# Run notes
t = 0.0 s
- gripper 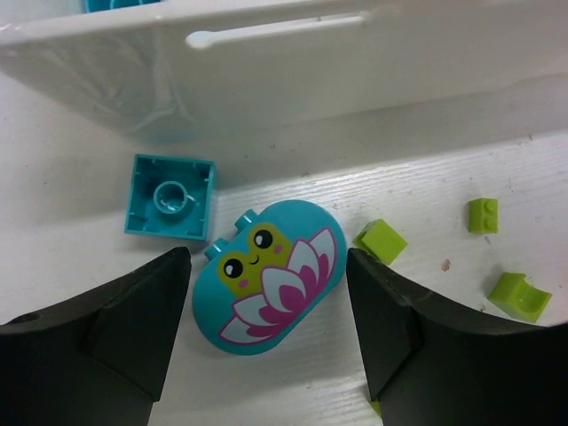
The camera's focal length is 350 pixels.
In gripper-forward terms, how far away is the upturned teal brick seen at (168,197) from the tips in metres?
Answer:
0.012 meters.
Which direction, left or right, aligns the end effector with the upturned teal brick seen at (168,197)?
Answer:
Left.
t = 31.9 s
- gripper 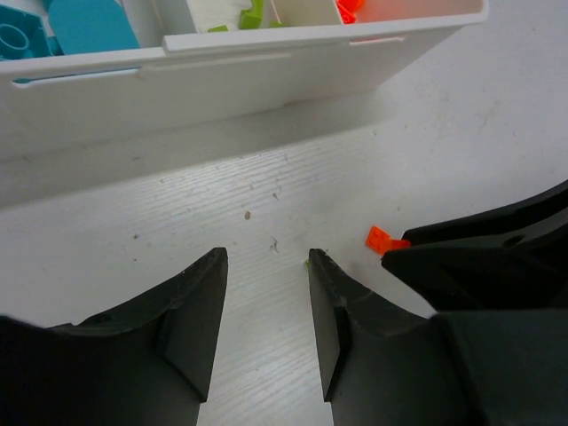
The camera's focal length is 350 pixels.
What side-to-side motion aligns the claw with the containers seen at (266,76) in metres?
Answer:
Left: 0.005 meters.
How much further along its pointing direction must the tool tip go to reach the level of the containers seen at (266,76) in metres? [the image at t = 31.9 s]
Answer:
0.111 meters.
